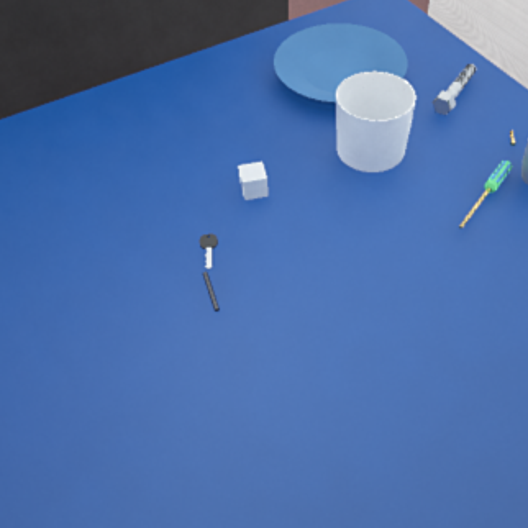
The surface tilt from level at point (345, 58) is 0 degrees.
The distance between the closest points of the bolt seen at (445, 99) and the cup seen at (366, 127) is 6.9 cm.
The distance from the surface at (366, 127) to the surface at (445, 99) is 16.3 cm.
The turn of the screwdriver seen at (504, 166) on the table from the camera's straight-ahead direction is 42 degrees.
